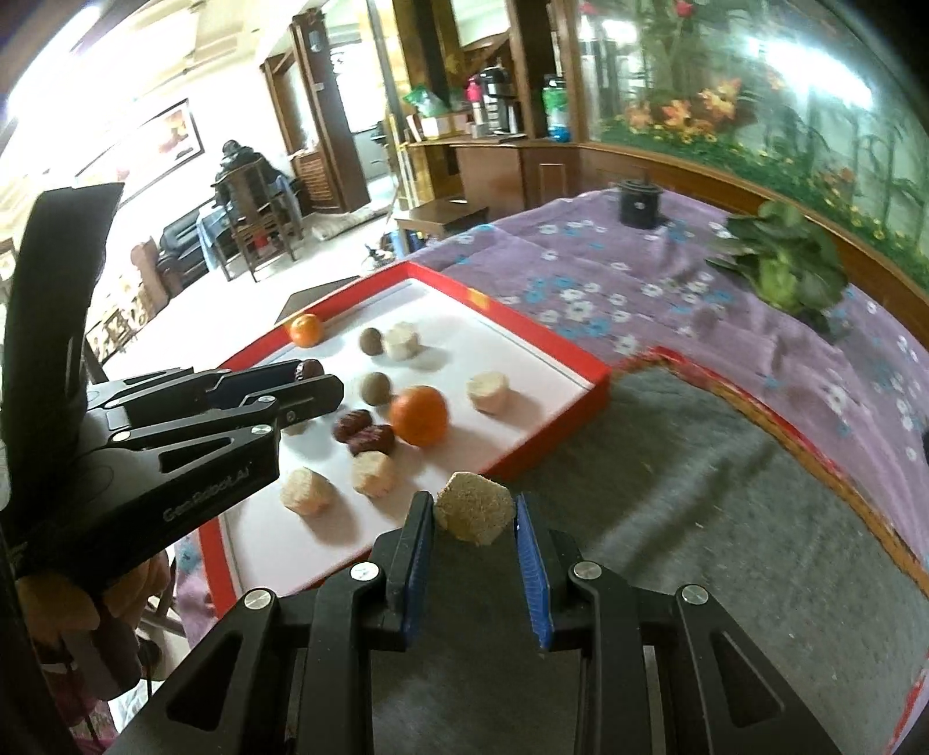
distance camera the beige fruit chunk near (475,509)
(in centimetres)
11.6 centimetres

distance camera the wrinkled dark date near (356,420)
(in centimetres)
22.2 centimetres

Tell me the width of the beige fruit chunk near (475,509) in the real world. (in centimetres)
2.6 centimetres

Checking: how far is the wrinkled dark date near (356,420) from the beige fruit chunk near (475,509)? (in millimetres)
132 millimetres

